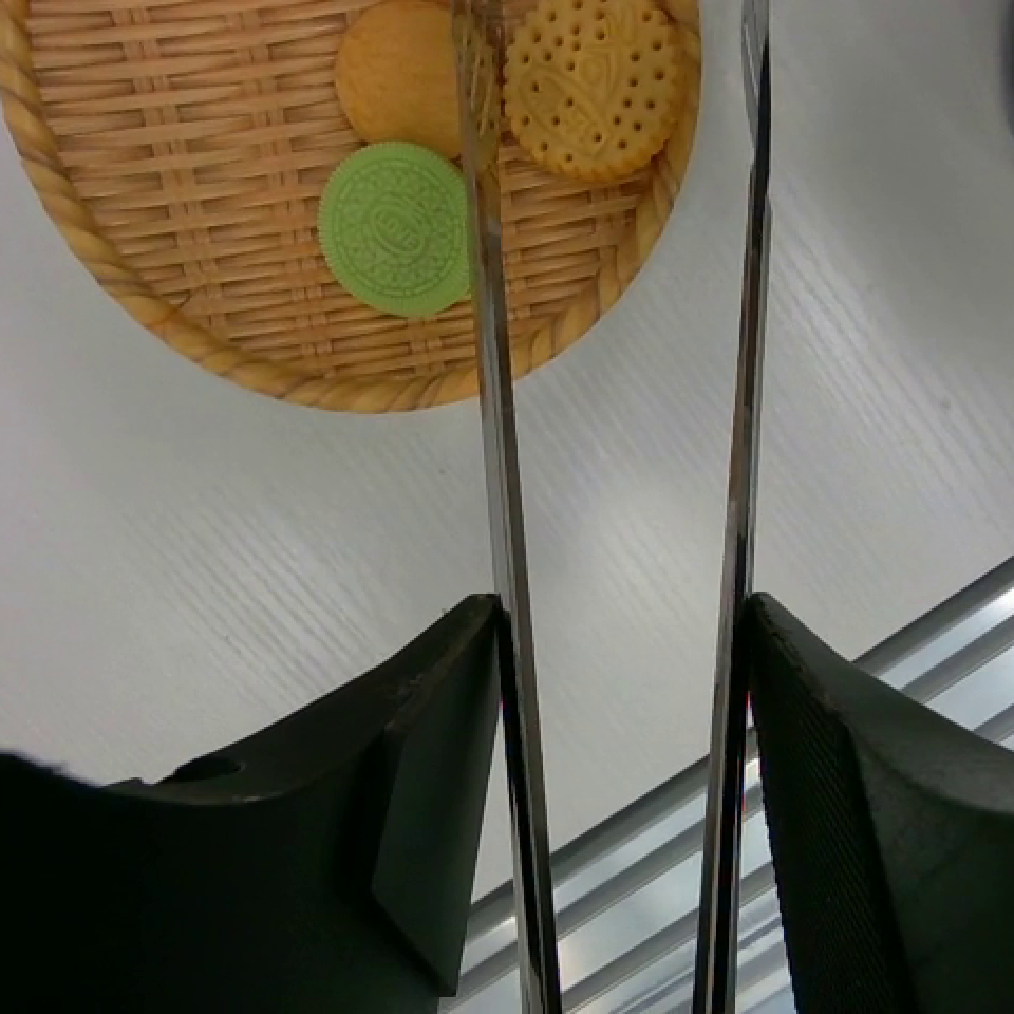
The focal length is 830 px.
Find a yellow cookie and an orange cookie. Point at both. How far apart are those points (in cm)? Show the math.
Yellow cookie: at (594, 83), depth ≈ 20.7 cm
Orange cookie: at (396, 77), depth ≈ 21.4 cm
Gap across the image ≈ 5.2 cm
Depth gap = 21.4 - 20.7 = 0.7 cm
Total distance = √(gap across the image² + depth gap²) = √(5.2² + 0.7²) = 5.2 cm
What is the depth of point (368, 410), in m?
0.229
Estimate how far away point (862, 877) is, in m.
0.074
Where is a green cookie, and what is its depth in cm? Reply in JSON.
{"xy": [398, 227], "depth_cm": 21.8}
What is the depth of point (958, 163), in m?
0.243
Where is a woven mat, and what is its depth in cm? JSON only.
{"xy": [138, 170], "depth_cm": 21.7}
